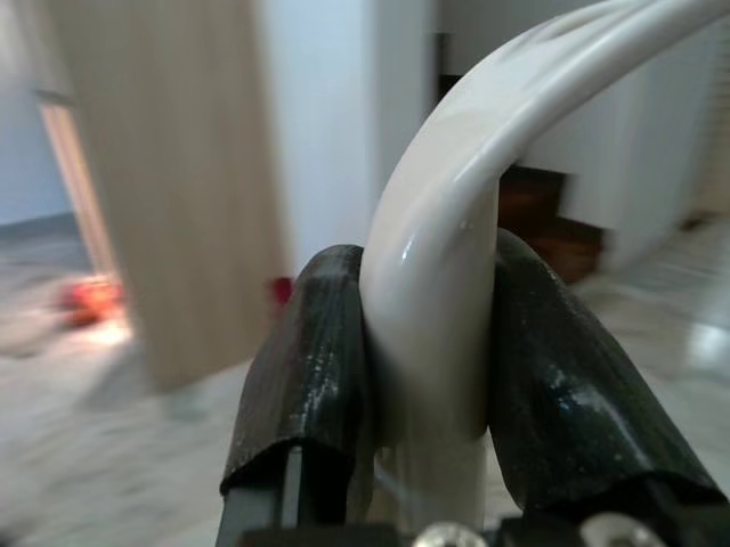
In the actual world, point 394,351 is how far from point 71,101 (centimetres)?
114.1 cm
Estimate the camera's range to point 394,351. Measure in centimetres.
6.5 cm
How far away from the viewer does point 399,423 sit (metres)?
0.071 m
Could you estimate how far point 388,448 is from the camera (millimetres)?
75 mm
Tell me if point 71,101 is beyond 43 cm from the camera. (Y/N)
Y
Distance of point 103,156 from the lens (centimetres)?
101.5 cm
